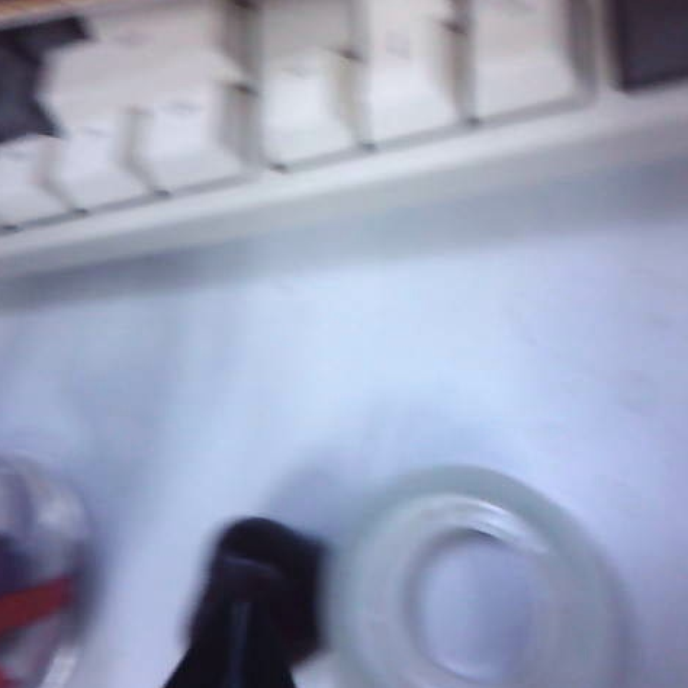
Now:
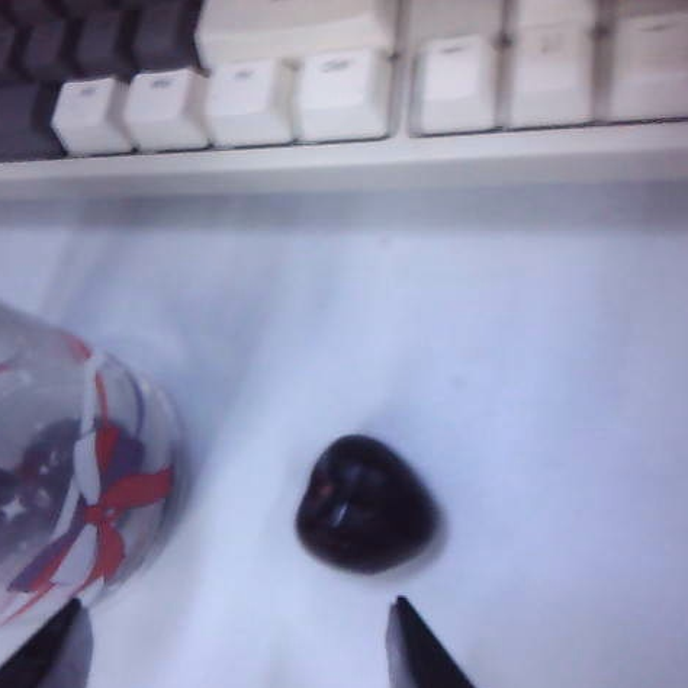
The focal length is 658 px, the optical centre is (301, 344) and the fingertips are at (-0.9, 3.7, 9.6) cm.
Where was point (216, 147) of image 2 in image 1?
[88, 211]
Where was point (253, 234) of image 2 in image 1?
[151, 298]
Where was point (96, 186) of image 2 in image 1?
out of view
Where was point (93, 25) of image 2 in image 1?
out of view
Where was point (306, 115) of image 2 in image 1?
[161, 165]
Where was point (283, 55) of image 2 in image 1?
[133, 106]
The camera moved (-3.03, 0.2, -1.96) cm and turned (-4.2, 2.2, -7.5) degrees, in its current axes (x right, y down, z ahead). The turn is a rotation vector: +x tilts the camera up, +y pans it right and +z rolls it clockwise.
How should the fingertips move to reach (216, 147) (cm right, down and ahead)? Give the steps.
In image 1: (88, 211)
Lens distortion: small
Corrected for the turn = (88, 211) rotated by (4.2, -2.2, 7.5) degrees = (78, 129)
Parallax in x = 78 - 216 = -138 px
Pixels from centre = 78 - 301 = -223 px
Depth = (focal length * move right - pixels from centre * move ahead) / parallax = (658 * (-3.03) - (-223) * (-1.96)) / (-138) = (-1993.74 - 437.08) / (-138) = -2430.82 / (-138) = 17.6 cm
Right of the camera = (x - centre x) * depth / focal length = (216 - 301) * 17.6 / 658 = -2.3 cm
Down from the camera = (y - centre y) * depth / focal length = (147 - 344) * 17.6 / 658 = -5.3 cm
From the fingertips = (right, down, depth) - fingertips = (-2.3, -5.3, 17.6) - (-0.9, 3.7, 9.6) = (-1.4, -9.0, 8.0) cm
Between the fingers? no
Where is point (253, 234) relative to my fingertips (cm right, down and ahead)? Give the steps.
In image 1: (151, 298)
Lens distortion: small
Corrected for the turn = (151, 298) rotated by (4.2, -2.2, 7.5) degrees = (133, 227)
Parallax in x = 133 - 253 = -120 px
Pixels from centre = 133 - 301 = -168 px
Depth = (focal length * move right - pixels from centre * move ahead) / parallax = (658 * (-3.03) - (-168) * (-1.96)) / (-120) = (-1993.74 - 329.28) / (-120) = -2323.02 / (-120) = 19.4 cm
Right of the camera = (x - centre x) * depth / focal length = (253 - 301) * 19.4 / 658 = -1.4 cm
Down from the camera = (y - centre y) * depth / focal length = (234 - 344) * 19.4 / 658 = -3.2 cm
From the fingertips = (right, down, depth) - fingertips = (-1.4, -3.2, 19.4) - (-0.9, 3.7, 9.6) = (-0.5, -6.9, 9.8) cm
Between the fingers? no
